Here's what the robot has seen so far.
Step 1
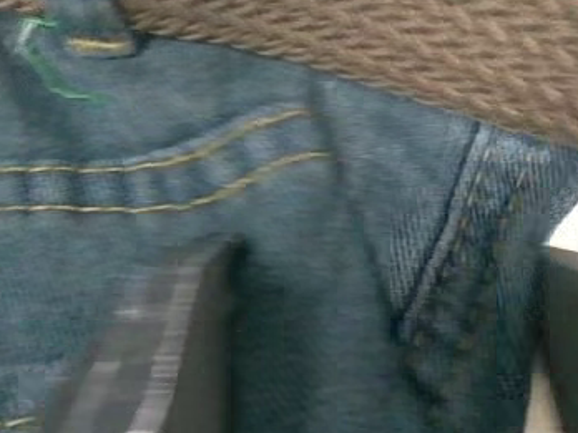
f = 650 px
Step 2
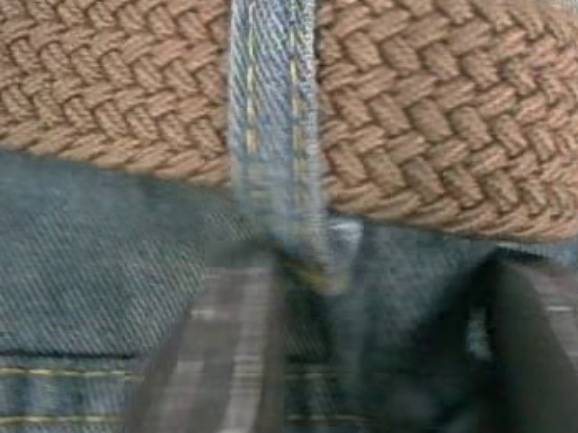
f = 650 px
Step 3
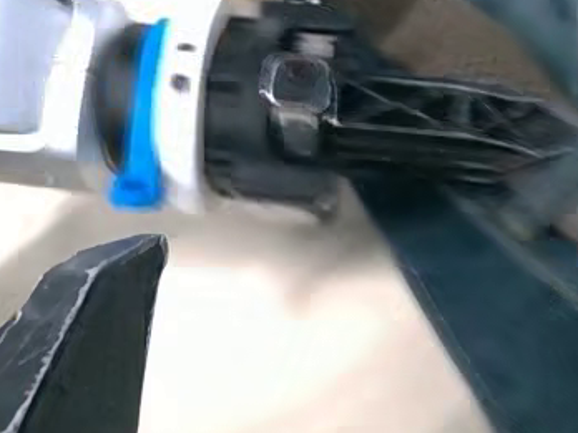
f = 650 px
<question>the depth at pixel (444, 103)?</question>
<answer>approx. 174 mm</answer>
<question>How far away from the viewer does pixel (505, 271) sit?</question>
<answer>approx. 186 mm</answer>
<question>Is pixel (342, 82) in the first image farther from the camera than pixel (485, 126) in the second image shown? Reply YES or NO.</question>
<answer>YES</answer>
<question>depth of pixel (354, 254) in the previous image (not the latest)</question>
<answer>approx. 82 mm</answer>
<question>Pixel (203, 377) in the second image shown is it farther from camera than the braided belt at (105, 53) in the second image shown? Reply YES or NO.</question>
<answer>NO</answer>
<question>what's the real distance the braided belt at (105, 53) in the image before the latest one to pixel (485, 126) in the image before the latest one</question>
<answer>approx. 50 mm</answer>
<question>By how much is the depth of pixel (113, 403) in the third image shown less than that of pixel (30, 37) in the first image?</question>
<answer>26 mm</answer>
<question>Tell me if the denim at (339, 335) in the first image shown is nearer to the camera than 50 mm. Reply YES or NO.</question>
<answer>NO</answer>
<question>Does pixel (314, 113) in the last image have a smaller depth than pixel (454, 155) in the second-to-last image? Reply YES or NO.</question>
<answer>NO</answer>
